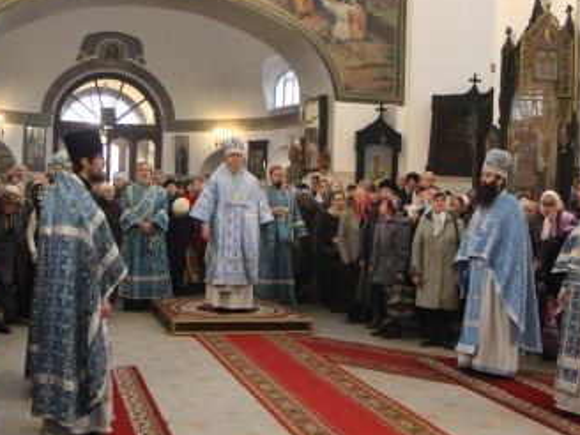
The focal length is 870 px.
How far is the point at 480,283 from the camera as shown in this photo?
7.37 m

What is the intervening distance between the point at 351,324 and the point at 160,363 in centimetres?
337

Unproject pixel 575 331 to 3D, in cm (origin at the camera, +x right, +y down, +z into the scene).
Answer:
(197, 79, 609)

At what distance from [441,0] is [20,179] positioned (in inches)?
400

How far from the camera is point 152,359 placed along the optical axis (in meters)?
7.67

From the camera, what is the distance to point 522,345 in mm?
7327

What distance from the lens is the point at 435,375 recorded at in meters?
7.40

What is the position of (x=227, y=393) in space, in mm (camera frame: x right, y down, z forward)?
(-470, 1312, 6473)

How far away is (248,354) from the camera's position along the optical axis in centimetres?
802

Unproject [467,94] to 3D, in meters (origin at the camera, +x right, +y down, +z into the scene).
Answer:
(3.45, -2.39, 17.02)

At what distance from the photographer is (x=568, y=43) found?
12.7 metres

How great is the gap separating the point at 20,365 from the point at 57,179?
9.39 ft

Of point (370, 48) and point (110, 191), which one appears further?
point (370, 48)

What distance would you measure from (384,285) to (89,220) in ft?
16.6

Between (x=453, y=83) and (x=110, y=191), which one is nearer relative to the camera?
(x=110, y=191)

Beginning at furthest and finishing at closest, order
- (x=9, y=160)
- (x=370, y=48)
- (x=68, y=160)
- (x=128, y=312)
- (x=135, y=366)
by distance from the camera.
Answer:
(x=9, y=160) > (x=370, y=48) > (x=128, y=312) > (x=135, y=366) > (x=68, y=160)

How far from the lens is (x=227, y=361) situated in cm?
764

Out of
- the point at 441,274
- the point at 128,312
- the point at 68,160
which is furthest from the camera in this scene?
the point at 128,312

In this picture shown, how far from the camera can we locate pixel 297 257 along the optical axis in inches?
479

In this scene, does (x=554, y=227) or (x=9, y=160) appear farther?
(x=9, y=160)

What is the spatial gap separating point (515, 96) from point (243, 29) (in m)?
6.99

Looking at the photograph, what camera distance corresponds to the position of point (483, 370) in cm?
738

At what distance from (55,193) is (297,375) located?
2963mm
